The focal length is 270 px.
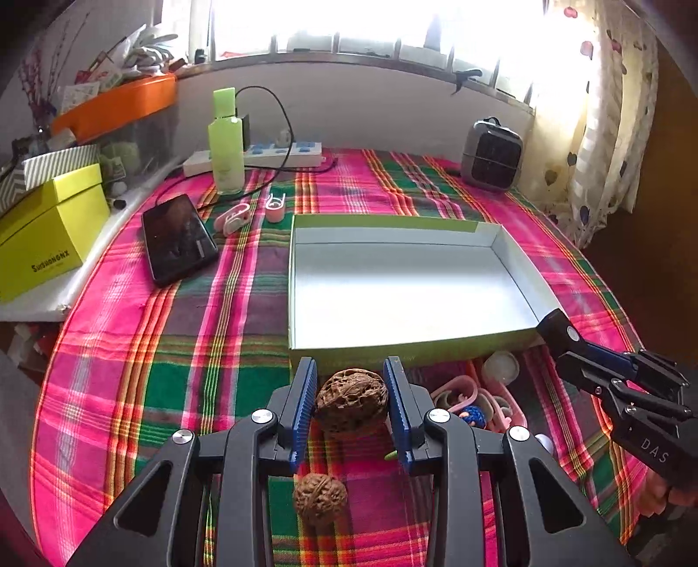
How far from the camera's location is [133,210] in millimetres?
309

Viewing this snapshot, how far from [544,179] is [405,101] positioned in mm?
446

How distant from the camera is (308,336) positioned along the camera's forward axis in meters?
0.194

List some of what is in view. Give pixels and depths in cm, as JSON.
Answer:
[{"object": "phone", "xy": [177, 238], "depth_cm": 24.5}, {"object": "power strip", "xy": [279, 153], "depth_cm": 39.8}, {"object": "empty green-sided white tray", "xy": [410, 349], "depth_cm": 16.3}, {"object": "brown walnut", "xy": [351, 406], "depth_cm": 9.4}, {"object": "green bottle", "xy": [226, 144], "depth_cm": 28.5}]

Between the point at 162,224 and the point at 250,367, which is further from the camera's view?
the point at 162,224

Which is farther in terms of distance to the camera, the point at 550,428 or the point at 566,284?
the point at 566,284

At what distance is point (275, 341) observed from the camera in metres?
0.189

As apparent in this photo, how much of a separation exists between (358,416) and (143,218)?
353 mm

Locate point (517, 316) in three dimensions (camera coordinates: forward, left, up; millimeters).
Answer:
(227, -166, -20)

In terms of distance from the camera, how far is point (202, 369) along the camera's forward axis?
0.168 meters

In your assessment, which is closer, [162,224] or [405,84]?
[162,224]

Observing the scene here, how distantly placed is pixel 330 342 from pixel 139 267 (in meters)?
0.228

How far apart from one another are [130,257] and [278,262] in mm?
188

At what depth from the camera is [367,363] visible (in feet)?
0.553

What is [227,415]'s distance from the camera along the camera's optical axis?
0.488 ft

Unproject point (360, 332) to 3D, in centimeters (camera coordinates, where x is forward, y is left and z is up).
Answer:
(20.1, -0.9, -2.7)

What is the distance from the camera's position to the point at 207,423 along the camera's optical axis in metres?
0.143

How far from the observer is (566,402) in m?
0.166
